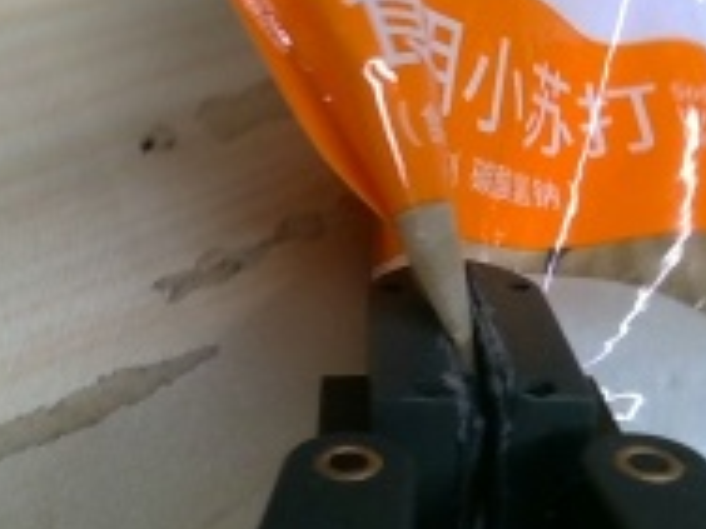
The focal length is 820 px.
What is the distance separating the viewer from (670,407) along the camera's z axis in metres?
0.127

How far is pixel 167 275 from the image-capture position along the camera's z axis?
13.0cm

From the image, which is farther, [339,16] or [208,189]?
[208,189]

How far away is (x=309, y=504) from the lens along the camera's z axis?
0.067m

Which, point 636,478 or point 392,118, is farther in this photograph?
point 392,118

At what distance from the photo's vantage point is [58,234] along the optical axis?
129 mm

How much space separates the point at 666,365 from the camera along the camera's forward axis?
0.132 m

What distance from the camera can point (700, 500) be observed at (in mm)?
67

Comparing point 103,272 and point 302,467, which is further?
point 103,272

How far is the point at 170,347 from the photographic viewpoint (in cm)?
12.6

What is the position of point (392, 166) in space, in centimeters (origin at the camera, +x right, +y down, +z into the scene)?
(0.5, -1.1, 9.2)

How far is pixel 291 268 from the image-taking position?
0.135 m

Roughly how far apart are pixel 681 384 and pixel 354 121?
74mm

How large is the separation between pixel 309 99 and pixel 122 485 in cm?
6.2

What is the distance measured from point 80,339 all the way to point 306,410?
36mm

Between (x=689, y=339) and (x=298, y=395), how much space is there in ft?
0.219

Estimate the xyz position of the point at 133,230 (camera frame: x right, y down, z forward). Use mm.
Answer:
(-35, -5, 132)
